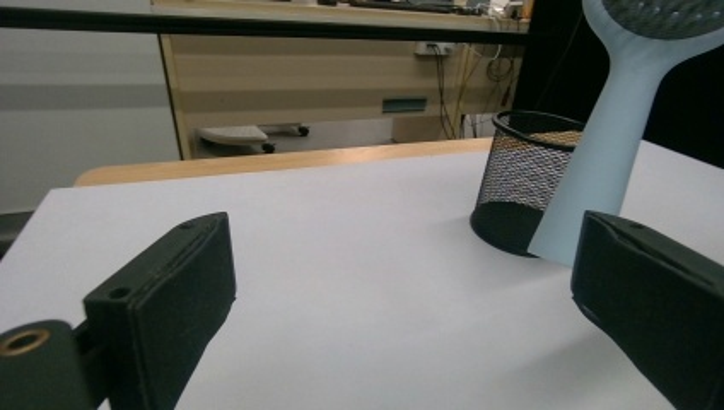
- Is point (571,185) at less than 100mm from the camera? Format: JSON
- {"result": false}
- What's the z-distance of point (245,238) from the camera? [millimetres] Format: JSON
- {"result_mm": 297}
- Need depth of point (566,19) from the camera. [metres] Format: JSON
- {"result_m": 1.250}
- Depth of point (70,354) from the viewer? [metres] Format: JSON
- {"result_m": 0.050}
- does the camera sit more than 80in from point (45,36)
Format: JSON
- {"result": false}
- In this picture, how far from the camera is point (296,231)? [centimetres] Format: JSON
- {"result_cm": 31.0}
